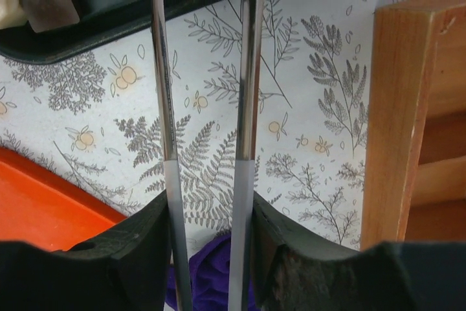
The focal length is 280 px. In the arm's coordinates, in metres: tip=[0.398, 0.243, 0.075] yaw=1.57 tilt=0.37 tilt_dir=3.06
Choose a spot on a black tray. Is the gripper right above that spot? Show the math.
Black tray: at (114, 17)
Where the gripper would land: (207, 138)
Offset right in the picture ≈ -0.053 m
Offset up in the picture ≈ 0.083 m
Picture right, in the arm's axes = (cos(yaw), sin(yaw)) = (cos(1.57), sin(1.57)) = (0.001, 1.000)
Picture up, in the arm's axes = (-sin(yaw), cos(yaw)) = (-1.000, 0.001)
Move = offset right × picture right + offset up × picture up = -0.053 × (0.001, 1.000) + 0.083 × (-1.000, 0.001) = (-0.083, -0.053) m
Goal = tip + move = (0.398, 0.243) + (-0.083, -0.053) = (0.315, 0.190) m
Distance to move = √((-0.083)² + (-0.053)²) = 0.098 m
Lined up (within 0.02 m)? 0.098 ≥ 0.02, so no
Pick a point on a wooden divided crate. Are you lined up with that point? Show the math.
Wooden divided crate: at (422, 204)
Where the gripper would land: (207, 138)
Offset right in the picture ≈ 0.188 m
Offset up in the picture ≈ -0.066 m
Picture right, in the arm's axes = (cos(yaw), sin(yaw)) = (cos(1.57), sin(1.57)) = (0.001, 1.000)
Picture up, in the arm's axes = (-sin(yaw), cos(yaw)) = (-1.000, 0.001)
Move = offset right × picture right + offset up × picture up = 0.188 × (0.001, 1.000) + (-0.066) × (-1.000, 0.001) = (0.066, 0.188) m
Goal = tip + move = (0.398, 0.243) + (0.066, 0.188) = (0.464, 0.431) m
Distance to move = √(0.066² + 0.188²) = 0.199 m
Lined up (within 0.02 m)? 0.199 ≥ 0.02, so no
